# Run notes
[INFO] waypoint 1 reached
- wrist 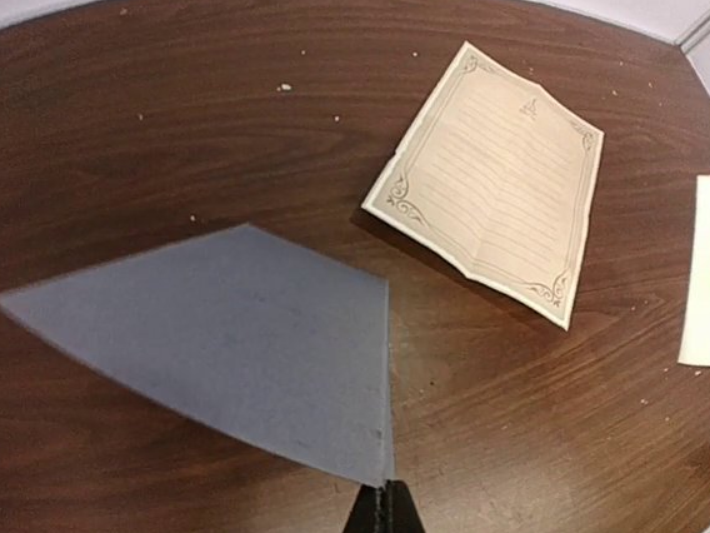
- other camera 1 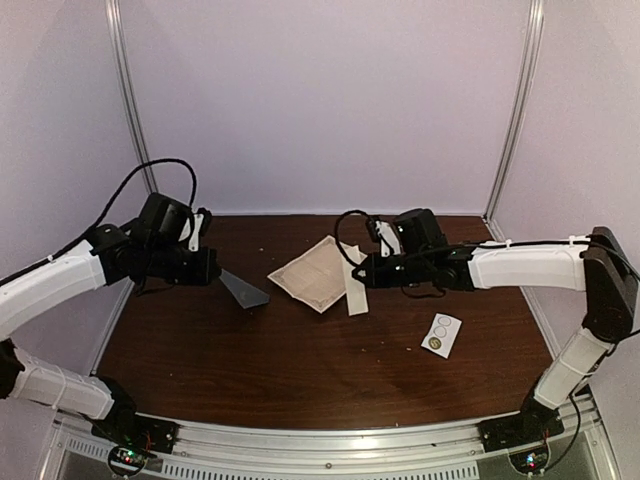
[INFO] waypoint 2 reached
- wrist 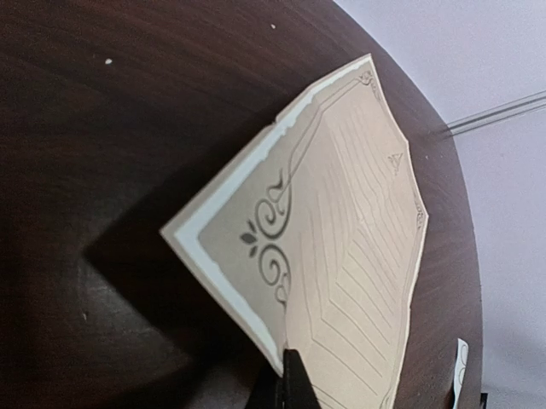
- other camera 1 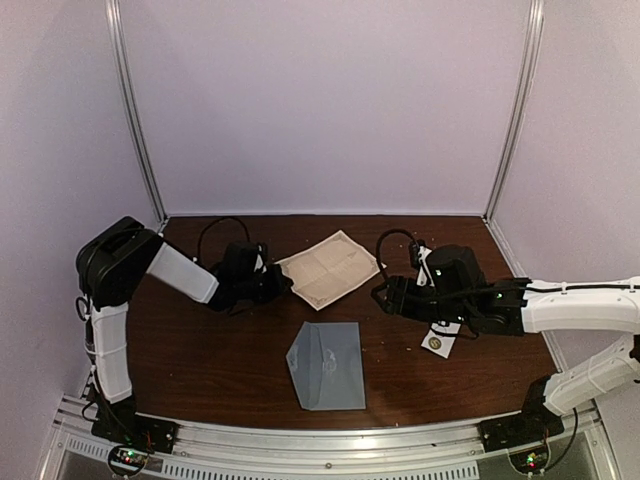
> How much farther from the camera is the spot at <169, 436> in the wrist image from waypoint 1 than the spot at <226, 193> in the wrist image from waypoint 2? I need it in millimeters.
140 millimeters.
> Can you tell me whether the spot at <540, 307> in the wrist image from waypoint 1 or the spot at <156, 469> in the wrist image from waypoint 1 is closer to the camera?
The spot at <156, 469> in the wrist image from waypoint 1.
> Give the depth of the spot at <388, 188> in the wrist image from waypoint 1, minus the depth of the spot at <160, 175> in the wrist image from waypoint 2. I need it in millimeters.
220 millimeters.
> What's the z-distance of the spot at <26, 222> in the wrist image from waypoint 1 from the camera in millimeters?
265 millimeters.
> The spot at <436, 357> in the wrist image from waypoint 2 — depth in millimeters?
257 millimeters.
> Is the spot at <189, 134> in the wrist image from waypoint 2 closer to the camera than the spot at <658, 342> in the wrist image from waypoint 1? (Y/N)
Y.
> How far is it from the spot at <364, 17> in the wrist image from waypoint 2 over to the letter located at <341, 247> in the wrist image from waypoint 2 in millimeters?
348 millimeters.
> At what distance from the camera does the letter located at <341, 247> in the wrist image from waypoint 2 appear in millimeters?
161 millimeters.
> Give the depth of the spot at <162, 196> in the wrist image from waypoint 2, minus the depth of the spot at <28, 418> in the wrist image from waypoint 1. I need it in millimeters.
-128 millimeters.
